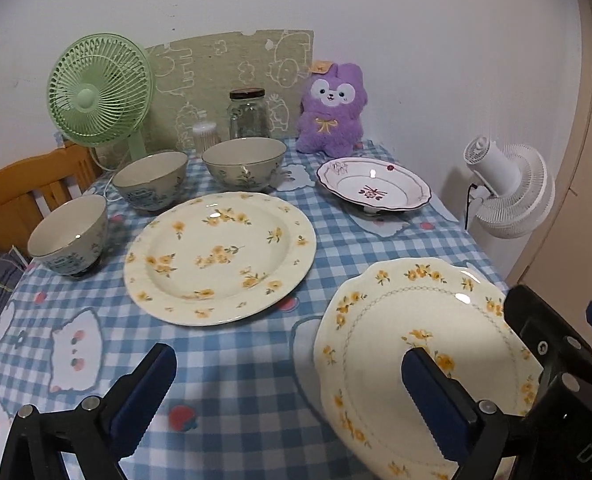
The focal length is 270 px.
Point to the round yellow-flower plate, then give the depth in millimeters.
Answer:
[221, 257], 296 millimeters

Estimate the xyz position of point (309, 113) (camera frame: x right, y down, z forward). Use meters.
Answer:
(0.028, -0.264, 0.520)

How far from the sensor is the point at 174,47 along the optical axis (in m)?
0.446

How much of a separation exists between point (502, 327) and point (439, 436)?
8.13 inches

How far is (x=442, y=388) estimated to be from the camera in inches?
2.83

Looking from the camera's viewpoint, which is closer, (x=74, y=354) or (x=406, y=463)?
(x=406, y=463)

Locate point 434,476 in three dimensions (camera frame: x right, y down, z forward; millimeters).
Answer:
(93, 148, 106)

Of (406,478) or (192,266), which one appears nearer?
(406,478)

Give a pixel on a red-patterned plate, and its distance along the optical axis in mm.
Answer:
(373,185), 440 mm

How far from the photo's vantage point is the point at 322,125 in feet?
1.688

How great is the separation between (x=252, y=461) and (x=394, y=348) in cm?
14.4

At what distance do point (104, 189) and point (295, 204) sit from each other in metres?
0.422

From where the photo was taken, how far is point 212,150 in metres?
0.405

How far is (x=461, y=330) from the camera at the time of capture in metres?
0.214

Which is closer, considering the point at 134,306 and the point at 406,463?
the point at 406,463

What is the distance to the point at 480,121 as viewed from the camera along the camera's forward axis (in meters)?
0.629

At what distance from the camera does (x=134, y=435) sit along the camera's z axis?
0.189ft

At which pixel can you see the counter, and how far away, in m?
(240,422), 0.162 m

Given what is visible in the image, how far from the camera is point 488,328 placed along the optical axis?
8.11 inches

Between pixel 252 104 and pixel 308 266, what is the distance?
39.6 cm
